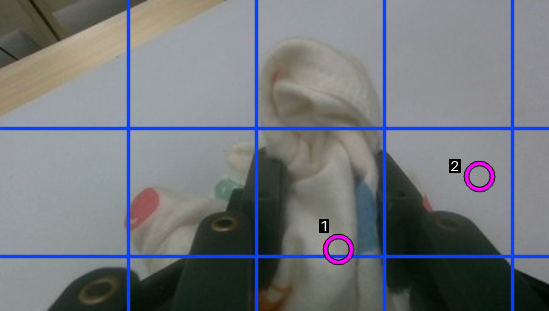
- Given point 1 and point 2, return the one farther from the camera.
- Point 2
